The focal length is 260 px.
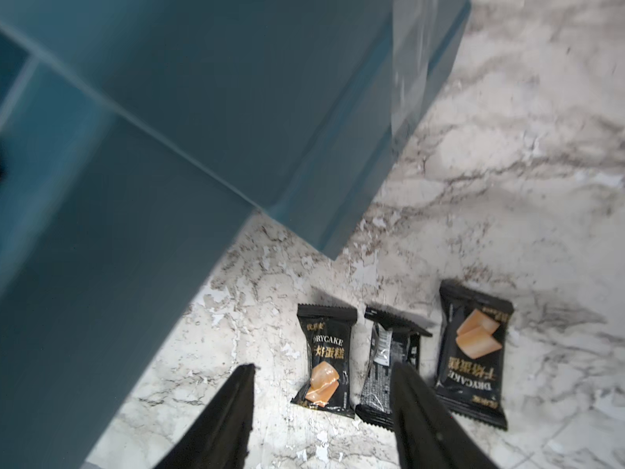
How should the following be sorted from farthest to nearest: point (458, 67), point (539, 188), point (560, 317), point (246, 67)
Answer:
point (458, 67), point (539, 188), point (560, 317), point (246, 67)

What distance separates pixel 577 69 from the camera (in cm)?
22.8

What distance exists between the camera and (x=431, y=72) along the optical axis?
0.185 meters

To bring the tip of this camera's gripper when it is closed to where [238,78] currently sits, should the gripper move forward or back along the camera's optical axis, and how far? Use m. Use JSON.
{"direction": "back", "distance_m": 0.033}

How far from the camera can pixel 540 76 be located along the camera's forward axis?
234 mm

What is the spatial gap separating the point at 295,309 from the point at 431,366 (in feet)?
0.400

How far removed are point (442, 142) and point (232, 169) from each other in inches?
9.08

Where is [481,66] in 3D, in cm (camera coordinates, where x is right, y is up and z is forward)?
(16.3, 15.1, 25.0)

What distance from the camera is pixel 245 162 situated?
7.9cm

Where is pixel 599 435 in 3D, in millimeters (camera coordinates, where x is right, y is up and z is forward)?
(198, -129, 178)

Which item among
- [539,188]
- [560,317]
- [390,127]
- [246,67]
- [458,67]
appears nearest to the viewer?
[246,67]

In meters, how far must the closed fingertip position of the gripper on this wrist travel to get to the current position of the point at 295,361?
0.155

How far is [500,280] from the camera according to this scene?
210 millimetres

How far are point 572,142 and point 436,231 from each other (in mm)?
131

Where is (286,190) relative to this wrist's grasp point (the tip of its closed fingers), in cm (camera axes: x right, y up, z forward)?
(-1.2, 6.7, 0.9)

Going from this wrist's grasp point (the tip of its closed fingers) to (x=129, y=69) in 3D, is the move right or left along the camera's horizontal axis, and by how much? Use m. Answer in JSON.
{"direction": "left", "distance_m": 0.034}

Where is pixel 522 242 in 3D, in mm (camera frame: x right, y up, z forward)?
(172, -6, 212)

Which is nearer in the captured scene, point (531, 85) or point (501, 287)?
point (501, 287)

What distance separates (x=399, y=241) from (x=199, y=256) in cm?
18.7

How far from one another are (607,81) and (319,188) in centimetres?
28.3

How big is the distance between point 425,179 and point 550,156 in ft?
0.333

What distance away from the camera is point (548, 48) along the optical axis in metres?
0.237

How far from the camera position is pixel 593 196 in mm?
206

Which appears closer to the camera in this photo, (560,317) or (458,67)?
(560,317)

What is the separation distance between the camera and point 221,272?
0.274 metres

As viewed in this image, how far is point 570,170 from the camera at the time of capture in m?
0.213
